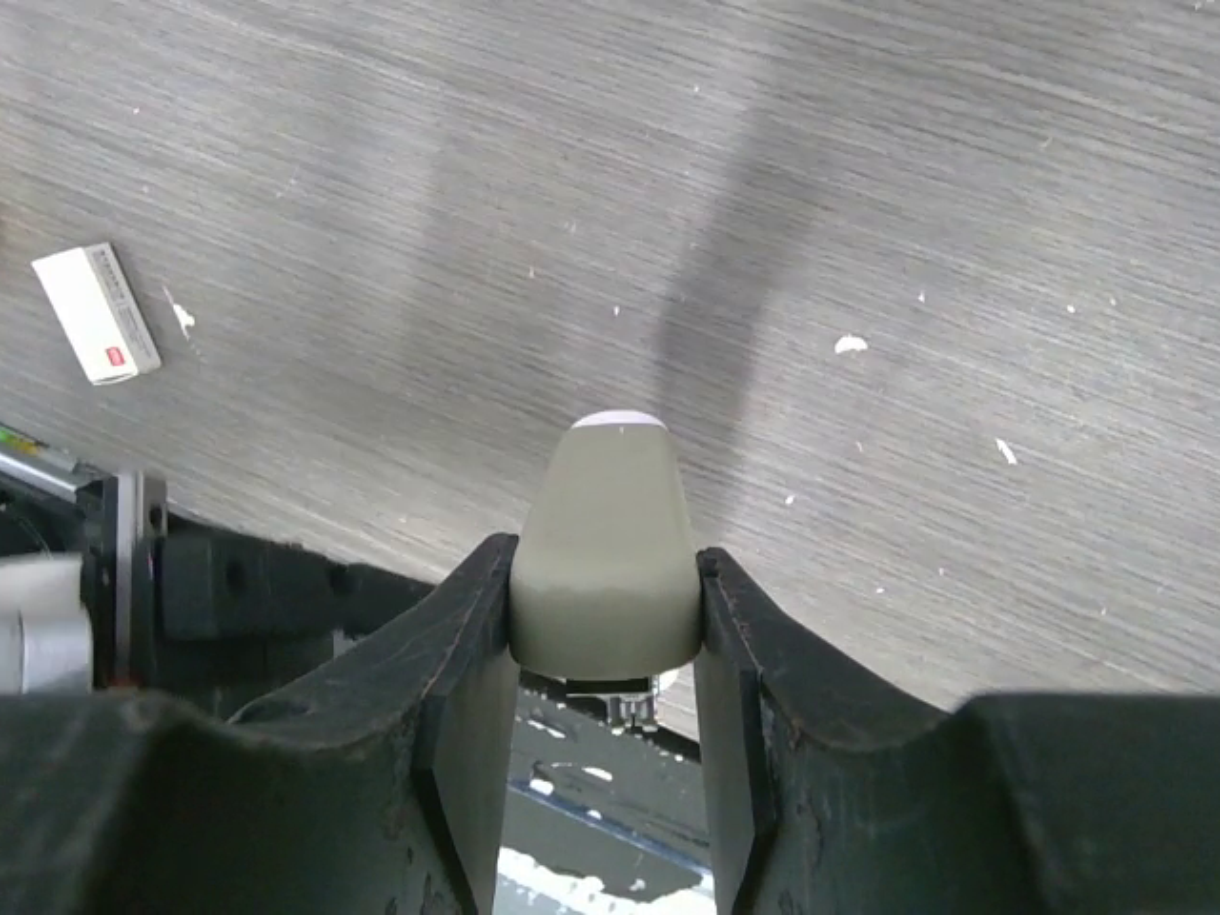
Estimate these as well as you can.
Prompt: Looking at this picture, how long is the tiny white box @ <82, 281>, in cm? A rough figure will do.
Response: approx. 6 cm

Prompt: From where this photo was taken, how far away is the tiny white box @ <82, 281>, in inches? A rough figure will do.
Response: approx. 14 in

